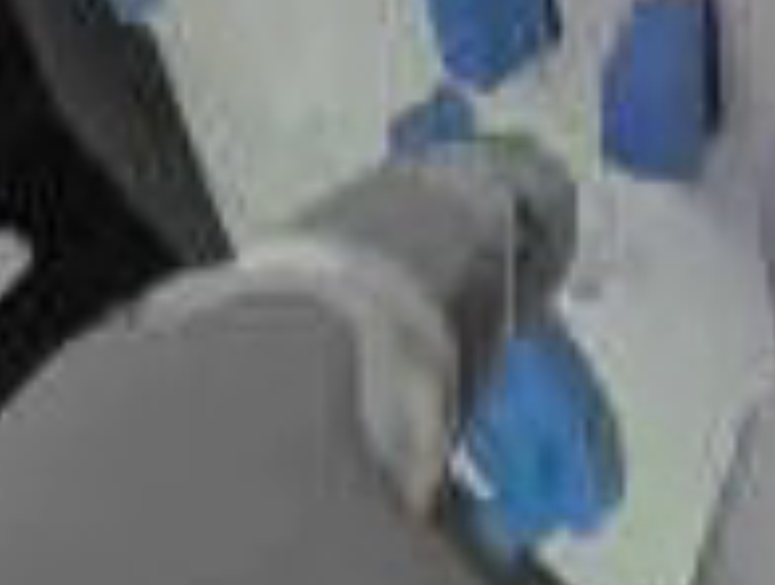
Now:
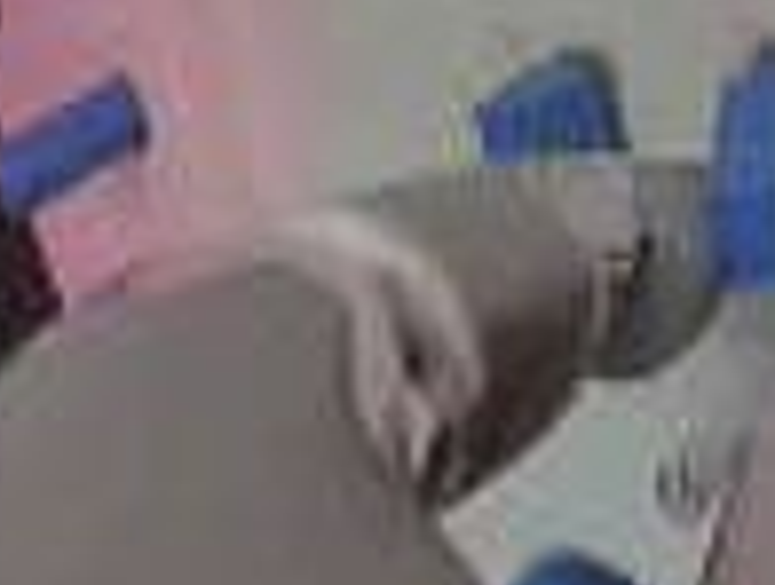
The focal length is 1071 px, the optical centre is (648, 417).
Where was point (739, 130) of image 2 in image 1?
[639, 39]
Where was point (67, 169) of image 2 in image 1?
out of view
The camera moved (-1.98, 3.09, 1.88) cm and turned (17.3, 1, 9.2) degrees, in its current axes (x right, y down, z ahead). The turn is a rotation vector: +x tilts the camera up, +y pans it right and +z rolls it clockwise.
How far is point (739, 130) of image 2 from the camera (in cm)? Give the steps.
Same point in image 1: (639, 39)
Lens distortion: too large to triangulate
Depth ≈ 12.5 cm
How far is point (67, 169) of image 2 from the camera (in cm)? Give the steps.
Same point in image 1: out of view, so can't triangulate
Depth ≈ 22.5 cm
